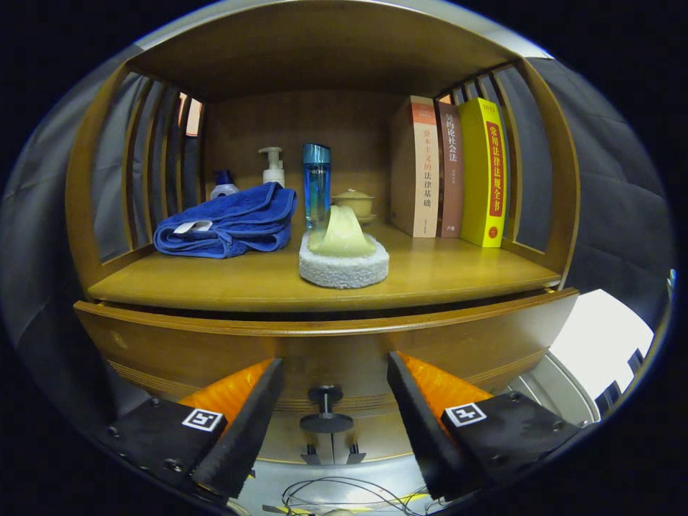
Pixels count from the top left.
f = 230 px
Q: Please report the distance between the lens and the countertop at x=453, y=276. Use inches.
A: about 8.4 inches
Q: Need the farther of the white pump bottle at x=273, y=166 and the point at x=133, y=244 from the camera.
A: the white pump bottle at x=273, y=166
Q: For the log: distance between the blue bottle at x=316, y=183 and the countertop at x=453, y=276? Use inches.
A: about 13.5 inches
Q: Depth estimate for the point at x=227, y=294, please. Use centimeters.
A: about 17.4 centimeters
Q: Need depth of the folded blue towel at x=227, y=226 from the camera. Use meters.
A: about 0.262 meters
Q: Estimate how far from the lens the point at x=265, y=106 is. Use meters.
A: about 0.418 meters
